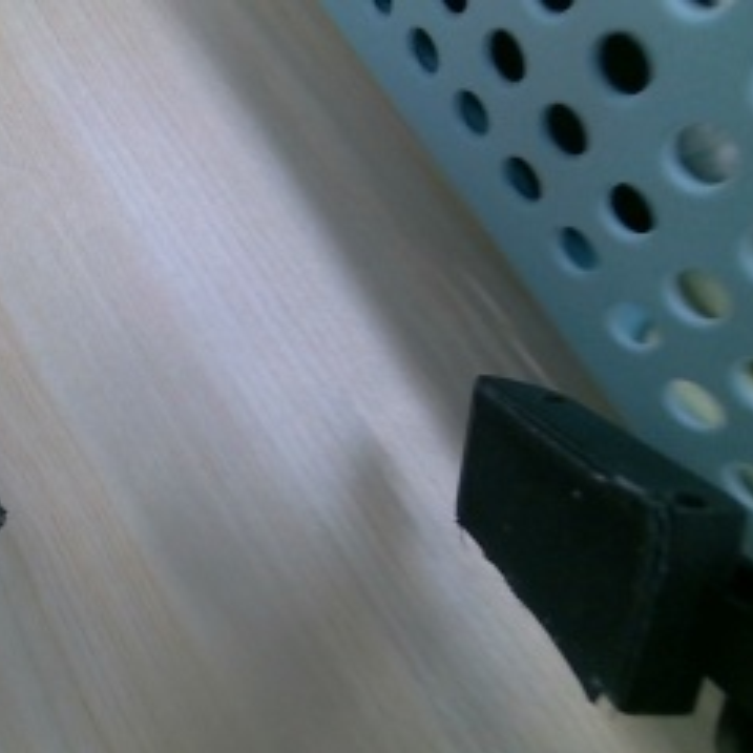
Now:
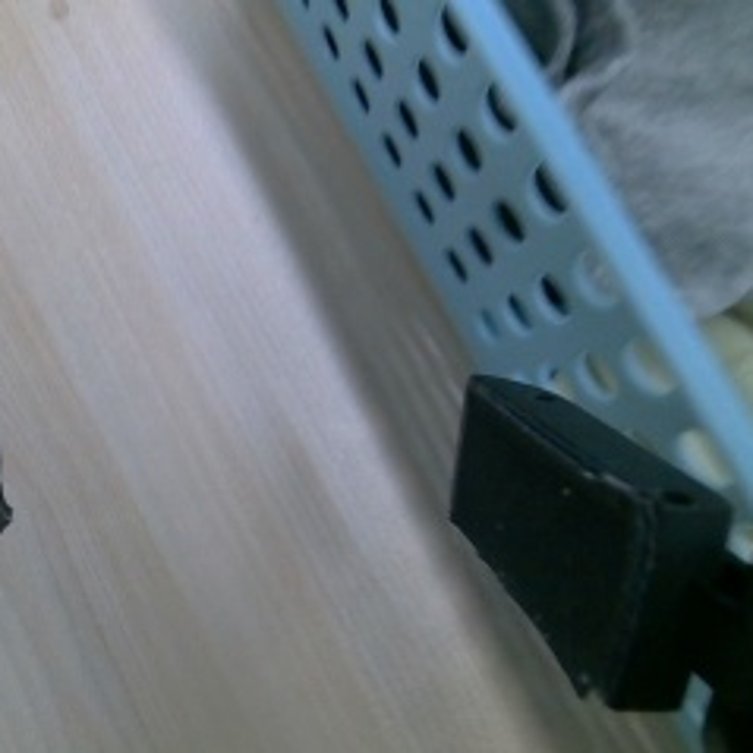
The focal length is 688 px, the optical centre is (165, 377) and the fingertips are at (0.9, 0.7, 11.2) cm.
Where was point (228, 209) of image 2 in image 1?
[224, 156]
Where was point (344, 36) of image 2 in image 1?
out of view
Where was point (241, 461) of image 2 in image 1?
[256, 454]
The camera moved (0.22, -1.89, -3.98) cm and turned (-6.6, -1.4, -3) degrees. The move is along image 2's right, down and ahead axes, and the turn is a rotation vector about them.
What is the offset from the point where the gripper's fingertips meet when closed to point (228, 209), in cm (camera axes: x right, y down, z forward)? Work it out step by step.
Match in image 1: (224, 156)
Lens distortion: small
Without the rotation = (224, 156) rotated by (6.6, 1.4, 3) degrees = (258, 68)
Parallax in y = 68 - 209 = -141 px
Pixels from centre = 68 - 377 = -309 px
Depth = (focal length * move down - pixels from centre * move ahead) / parallax = (688 * (-1.89) - (-309) * (-3.98)) / (-141) = (-1300.32 - 1229.82) / (-141) = -2530.14 / (-141) = 17.9 cm
Right of the camera = (x - centre x) * depth / focal length = (228 - 165) * 17.9 / 688 = 1.6 cm
Down from the camera = (y - centre y) * depth / focal length = (209 - 377) * 17.9 / 688 = -4.4 cm
Offset = (right, down, depth) - fingertips = (1.6, -4.4, 17.9) - (0.9, 0.7, 11.2) = (0.7, -5.1, 6.7) cm
Would closing now pinch that exact spot? no
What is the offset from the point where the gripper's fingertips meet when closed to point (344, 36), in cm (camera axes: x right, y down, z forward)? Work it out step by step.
Match in image 1: out of view, so can't triangulate
Estimated depth: about 14.7 cm
Right of the camera = (x - centre x) * depth / focal length = (344 - 165) * 14.7 / 688 = 3.8 cm
Down from the camera = (y - centre y) * depth / focal length = (36 - 377) * 14.7 / 688 = -7.3 cm
Offset = (right, down, depth) - fingertips = (3.8, -7.3, 14.7) - (0.9, 0.7, 11.2) = (2.9, -8.0, 3.5) cm
Would closing now pinch that exact spot? no
